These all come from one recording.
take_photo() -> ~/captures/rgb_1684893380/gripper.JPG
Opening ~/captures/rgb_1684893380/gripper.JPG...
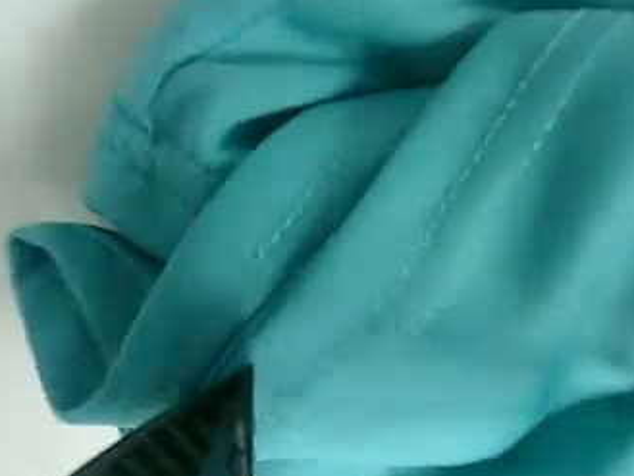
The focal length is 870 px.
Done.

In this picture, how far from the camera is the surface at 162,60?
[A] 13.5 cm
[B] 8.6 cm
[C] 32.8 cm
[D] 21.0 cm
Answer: [A] 13.5 cm
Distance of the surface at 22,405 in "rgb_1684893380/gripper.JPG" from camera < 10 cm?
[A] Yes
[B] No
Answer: [B] No
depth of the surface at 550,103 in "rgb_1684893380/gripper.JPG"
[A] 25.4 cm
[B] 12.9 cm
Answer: [B] 12.9 cm
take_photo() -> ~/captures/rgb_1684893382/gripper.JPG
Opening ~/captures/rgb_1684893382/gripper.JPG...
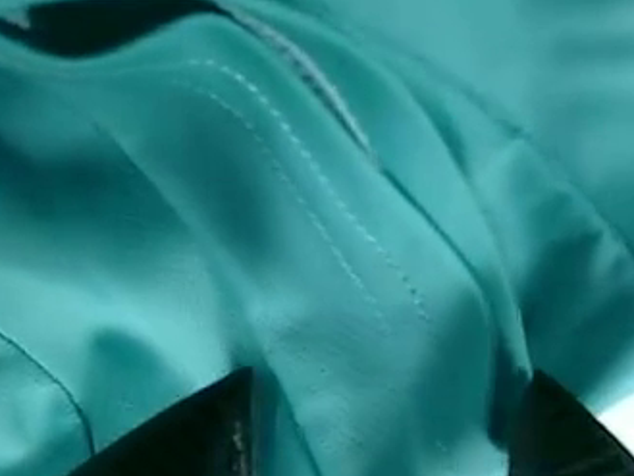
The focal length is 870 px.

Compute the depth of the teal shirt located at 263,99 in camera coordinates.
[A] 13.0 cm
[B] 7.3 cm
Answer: [A] 13.0 cm
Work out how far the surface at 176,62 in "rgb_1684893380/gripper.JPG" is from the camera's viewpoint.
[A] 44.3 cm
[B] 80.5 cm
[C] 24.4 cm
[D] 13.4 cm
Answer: [D] 13.4 cm
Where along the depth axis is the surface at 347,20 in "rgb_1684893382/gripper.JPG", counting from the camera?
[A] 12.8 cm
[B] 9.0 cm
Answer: [A] 12.8 cm
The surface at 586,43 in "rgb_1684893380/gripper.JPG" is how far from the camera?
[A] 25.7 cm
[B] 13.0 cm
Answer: [B] 13.0 cm
